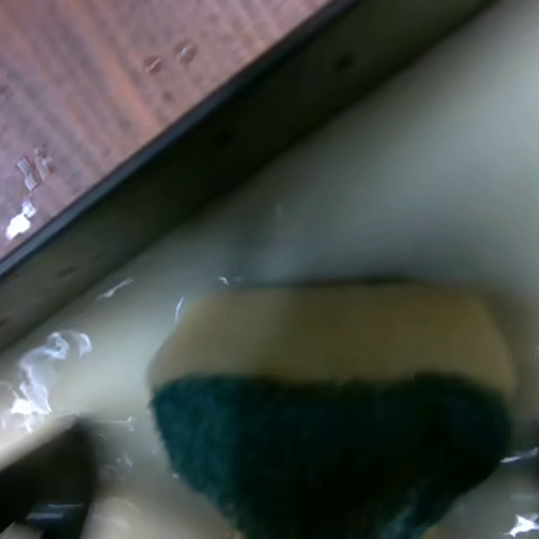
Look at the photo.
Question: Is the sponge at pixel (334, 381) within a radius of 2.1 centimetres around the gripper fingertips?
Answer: No.

